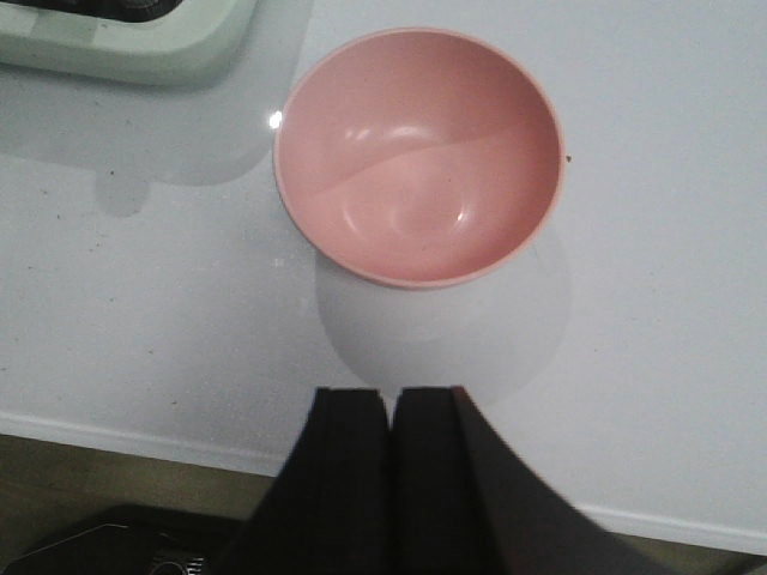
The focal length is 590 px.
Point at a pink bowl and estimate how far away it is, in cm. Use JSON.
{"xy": [420, 158], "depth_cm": 32.4}
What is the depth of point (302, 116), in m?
0.302
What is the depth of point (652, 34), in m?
0.366
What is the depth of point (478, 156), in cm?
31.3
